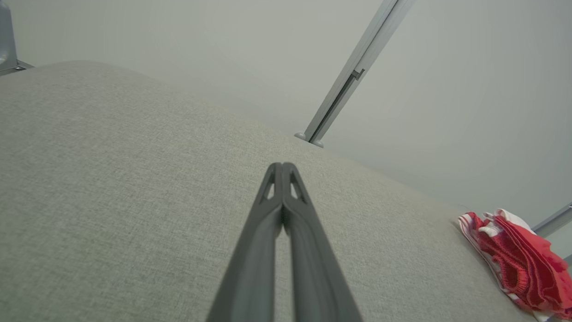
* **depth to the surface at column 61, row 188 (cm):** 18
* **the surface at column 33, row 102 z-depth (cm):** 24
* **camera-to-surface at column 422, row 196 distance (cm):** 49
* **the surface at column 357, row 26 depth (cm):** 58
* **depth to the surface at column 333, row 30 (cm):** 59
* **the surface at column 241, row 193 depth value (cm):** 26
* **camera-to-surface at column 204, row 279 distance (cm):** 18
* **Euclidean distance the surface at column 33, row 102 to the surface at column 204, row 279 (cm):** 28
